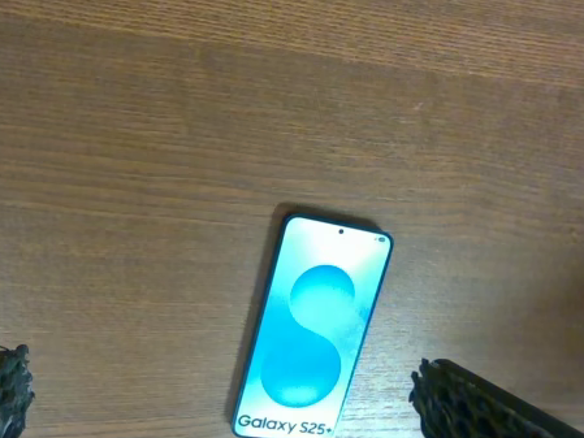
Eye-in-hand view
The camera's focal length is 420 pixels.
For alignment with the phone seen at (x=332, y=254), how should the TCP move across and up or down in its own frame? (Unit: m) right by 0.064 m / down by 0.060 m
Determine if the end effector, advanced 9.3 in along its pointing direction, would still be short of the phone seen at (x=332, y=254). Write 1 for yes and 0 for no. 0
